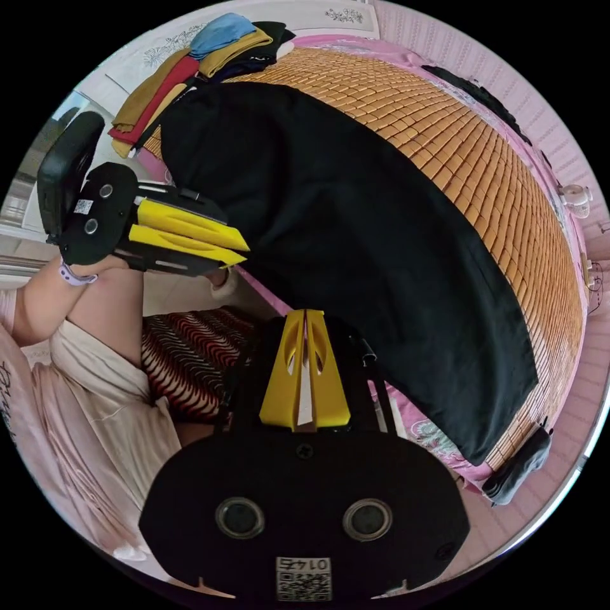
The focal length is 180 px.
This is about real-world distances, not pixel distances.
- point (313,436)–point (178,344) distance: 0.474 m
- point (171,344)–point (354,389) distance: 0.474 m
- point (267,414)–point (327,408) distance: 0.023 m
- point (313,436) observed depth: 0.048 m
